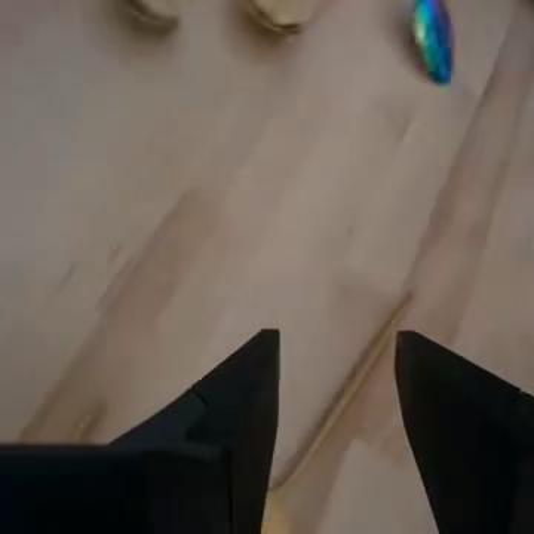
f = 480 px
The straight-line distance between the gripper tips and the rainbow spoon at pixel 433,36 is 29.8 centimeters.
